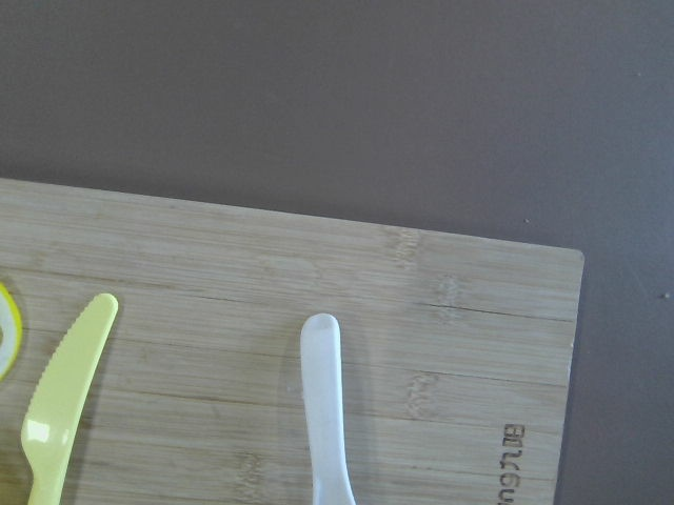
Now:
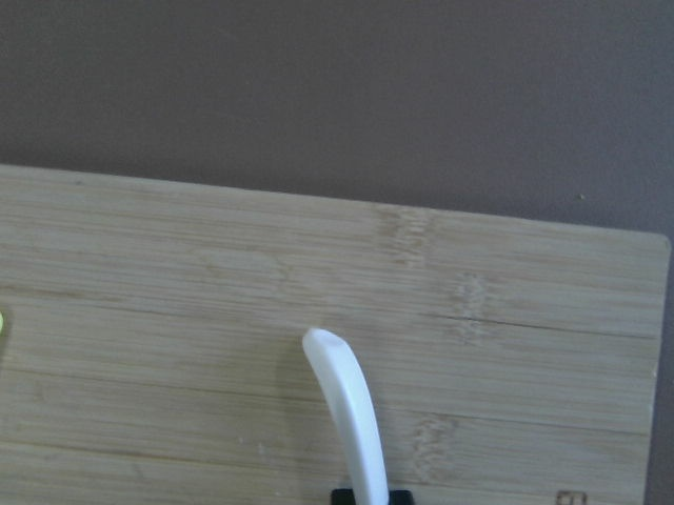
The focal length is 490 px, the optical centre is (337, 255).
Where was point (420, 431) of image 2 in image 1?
[412, 383]
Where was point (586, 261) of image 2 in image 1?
[527, 267]
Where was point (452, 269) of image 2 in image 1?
[435, 272]
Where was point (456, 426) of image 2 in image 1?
[436, 380]
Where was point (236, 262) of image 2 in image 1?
[285, 265]
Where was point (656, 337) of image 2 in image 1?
[573, 320]
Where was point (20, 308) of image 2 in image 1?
[130, 296]
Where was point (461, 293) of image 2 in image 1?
[442, 288]
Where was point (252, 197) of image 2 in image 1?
[297, 219]
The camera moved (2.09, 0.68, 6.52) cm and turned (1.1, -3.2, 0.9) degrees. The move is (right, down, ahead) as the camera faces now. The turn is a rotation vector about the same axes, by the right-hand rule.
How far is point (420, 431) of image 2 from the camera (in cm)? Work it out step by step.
Match in image 1: (412, 383)
Lens distortion: small
Corrected for the turn = (412, 383) rotated by (-1.1, 3.2, -0.9) degrees = (443, 393)
Parallax in y = 393 − 431 = -38 px
Pixels from centre = 393 − 255 = 138 px
Depth = (focal length × move down − pixels from centre × move ahead) / parallax = (490 × 0.68 − 138 × 6.52) / (-38) = (333.2 − 899.76) / (-38) = -566.56 / (-38) = 14.9 cm
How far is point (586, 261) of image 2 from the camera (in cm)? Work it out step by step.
Match in image 1: (527, 267)
Lens distortion: small
Corrected for the turn = (527, 267) rotated by (-1.1, 3.2, -0.9) degrees = (560, 274)
Parallax in x = 560 − 586 = -26 px
Pixels from centre = 560 − 337 = 223 px
Depth = (focal length × move right − pixels from centre × move ahead) / parallax = (490 × 2.09 − 223 × 6.52) / (-26) = (1024.1 − 1453.96) / (-26) = -429.86 / (-26) = 16.5 cm
